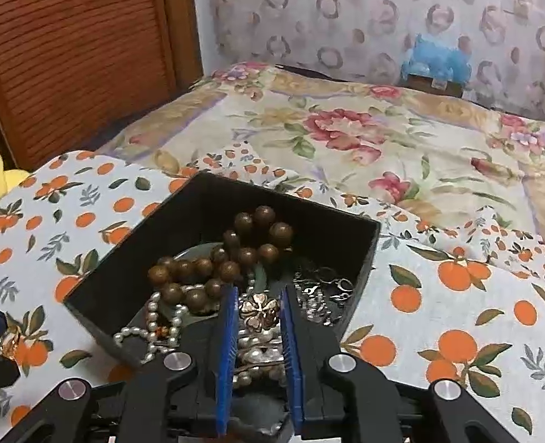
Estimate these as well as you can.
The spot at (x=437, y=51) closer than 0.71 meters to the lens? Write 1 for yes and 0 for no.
0
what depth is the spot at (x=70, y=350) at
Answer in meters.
0.189 meters.
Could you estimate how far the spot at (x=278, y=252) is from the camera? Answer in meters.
It's roughly 0.213 meters from the lens.
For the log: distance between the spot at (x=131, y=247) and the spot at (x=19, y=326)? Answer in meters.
Around 0.127 meters.
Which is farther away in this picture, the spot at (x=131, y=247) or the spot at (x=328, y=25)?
Probably the spot at (x=328, y=25).
